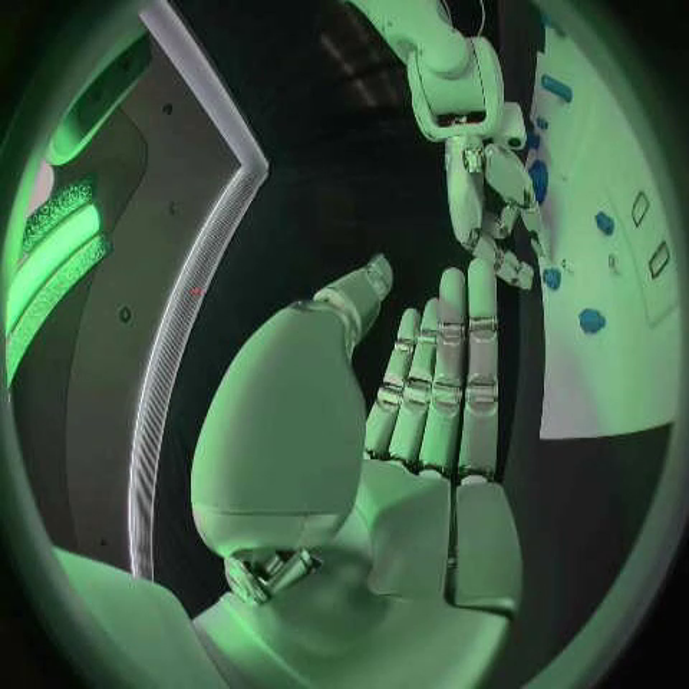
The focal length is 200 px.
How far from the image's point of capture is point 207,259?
1370 millimetres

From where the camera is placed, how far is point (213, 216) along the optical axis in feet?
4.505

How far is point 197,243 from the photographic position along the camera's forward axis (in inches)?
52.05

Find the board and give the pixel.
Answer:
[609,361]

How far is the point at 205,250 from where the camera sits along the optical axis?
1354mm

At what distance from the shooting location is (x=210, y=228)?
4.425 feet
